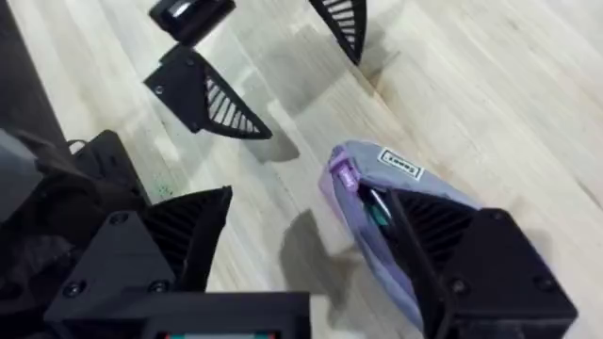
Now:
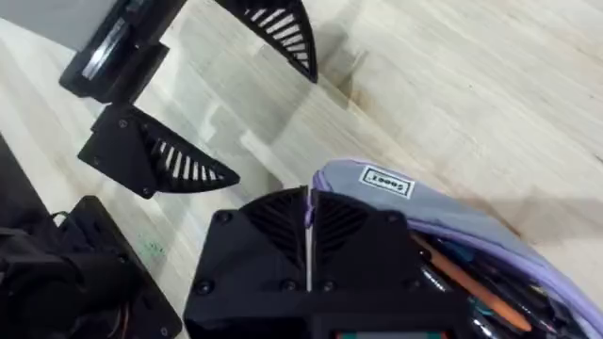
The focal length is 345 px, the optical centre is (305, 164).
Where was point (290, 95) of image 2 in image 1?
[321, 76]
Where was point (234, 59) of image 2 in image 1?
[275, 33]
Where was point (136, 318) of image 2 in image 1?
hidden
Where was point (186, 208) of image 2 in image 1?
[202, 159]
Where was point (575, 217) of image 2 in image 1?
[549, 229]
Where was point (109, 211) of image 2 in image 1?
[126, 149]
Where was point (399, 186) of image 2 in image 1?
[411, 169]
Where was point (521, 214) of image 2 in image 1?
hidden
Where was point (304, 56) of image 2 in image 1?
[353, 40]
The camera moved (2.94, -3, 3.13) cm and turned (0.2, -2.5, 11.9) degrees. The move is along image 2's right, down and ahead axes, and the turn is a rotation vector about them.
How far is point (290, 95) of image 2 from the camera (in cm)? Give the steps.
In image 1: (321, 76)
Lens distortion: small
With the camera's turn undone = (321, 76) rotated by (-0.2, 2.5, -11.9) degrees = (318, 74)
Disparity in x = 318 - 290 = 28 px
Pixels from centre = 318 - 305 = 13 px
Depth = (focal length × move right - pixels from centre × move ahead) / disparity = (345 × 2.94 - 13 × 3.13) / 28 = (1014.3 - 40.69) / 28 = 973.61 / 28 = 34.8 cm
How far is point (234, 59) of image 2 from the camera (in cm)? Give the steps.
In image 1: (275, 33)
Lens distortion: small
With the camera's turn undone = (275, 33) rotated by (-0.2, 2.5, -11.9) degrees = (264, 42)
Disparity in x = 264 - 234 = 30 px
Pixels from centre = 264 - 305 = -41 px
Depth = (focal length × move right - pixels from centre × move ahead) / disparity = (345 × 2.94 - (-41) × 3.13) / 30 = (1014.3 - (-128.33)) / 30 = 1142.63 / 30 = 38.1 cm
